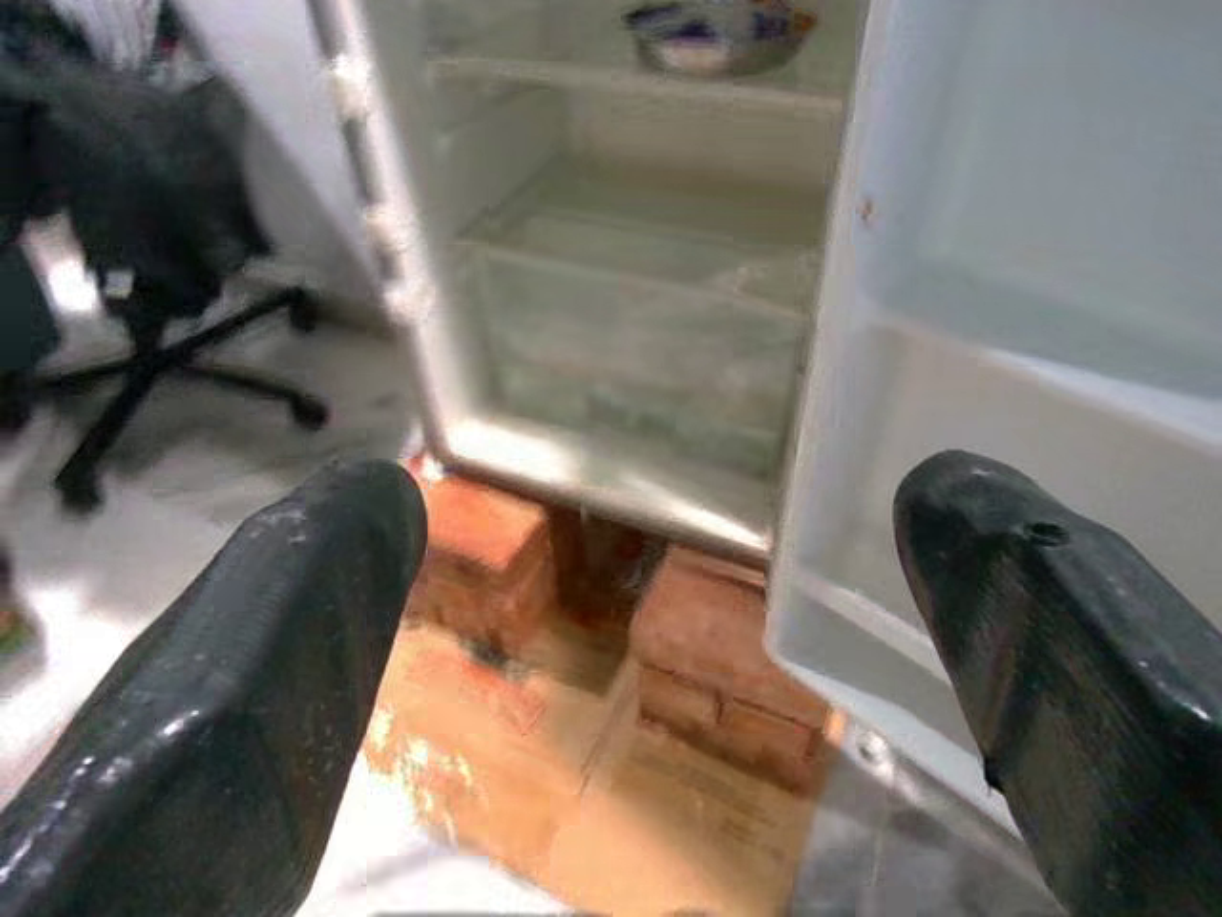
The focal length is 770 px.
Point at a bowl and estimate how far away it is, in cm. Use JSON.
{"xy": [716, 29], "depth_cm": 59.4}
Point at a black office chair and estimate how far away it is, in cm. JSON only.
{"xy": [155, 230], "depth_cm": 91.6}
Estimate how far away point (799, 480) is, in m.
0.510
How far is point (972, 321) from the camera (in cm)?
40.2
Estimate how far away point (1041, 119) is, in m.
0.364
